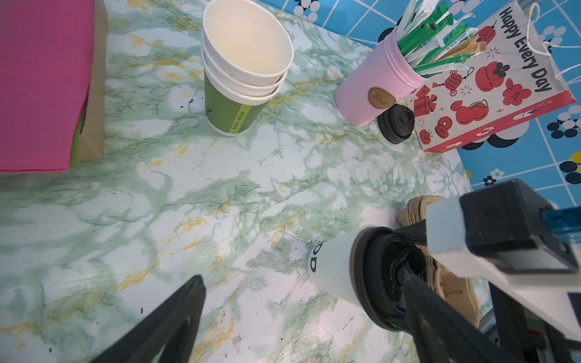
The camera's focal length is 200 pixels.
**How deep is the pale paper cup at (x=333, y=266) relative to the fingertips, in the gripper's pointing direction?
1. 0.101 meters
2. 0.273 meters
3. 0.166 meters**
1

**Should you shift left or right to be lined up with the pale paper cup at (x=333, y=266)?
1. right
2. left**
1

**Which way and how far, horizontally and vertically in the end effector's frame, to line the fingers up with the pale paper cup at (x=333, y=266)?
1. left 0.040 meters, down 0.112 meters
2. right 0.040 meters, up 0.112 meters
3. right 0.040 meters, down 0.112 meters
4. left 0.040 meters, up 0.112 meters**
3

